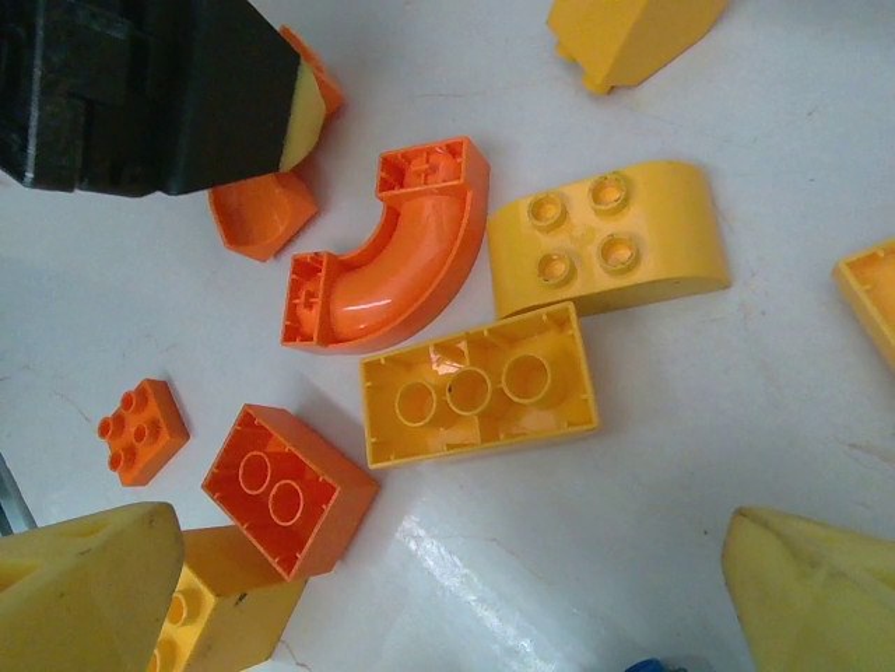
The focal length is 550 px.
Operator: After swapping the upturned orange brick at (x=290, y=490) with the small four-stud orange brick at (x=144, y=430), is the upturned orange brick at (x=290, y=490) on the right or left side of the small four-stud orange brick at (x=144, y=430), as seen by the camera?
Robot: left
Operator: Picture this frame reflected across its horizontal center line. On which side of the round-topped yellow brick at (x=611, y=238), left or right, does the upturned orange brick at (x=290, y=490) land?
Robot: left
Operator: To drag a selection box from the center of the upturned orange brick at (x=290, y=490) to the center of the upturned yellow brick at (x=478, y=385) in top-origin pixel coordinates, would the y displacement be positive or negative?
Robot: negative
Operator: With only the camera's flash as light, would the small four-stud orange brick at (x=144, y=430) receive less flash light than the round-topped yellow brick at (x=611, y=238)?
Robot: yes
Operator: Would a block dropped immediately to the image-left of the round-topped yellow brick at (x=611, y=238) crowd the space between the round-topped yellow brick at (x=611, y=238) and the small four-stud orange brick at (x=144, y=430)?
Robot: yes
